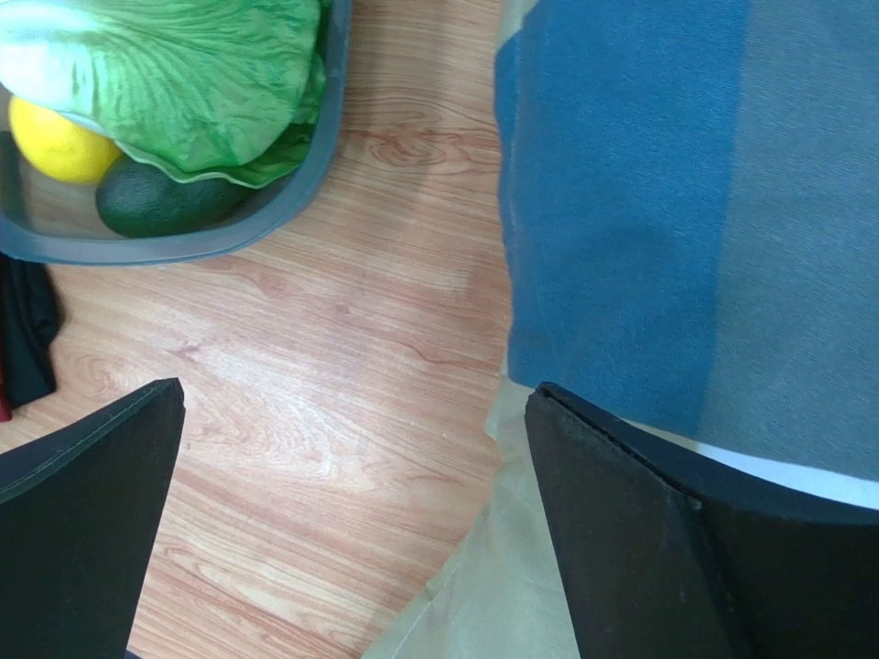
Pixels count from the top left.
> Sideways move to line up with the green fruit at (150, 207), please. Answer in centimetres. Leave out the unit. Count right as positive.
-11.6
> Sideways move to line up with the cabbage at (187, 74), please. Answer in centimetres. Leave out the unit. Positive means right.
-7.5
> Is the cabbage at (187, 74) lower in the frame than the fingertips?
no
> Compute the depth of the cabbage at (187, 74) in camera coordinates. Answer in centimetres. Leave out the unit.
26.9
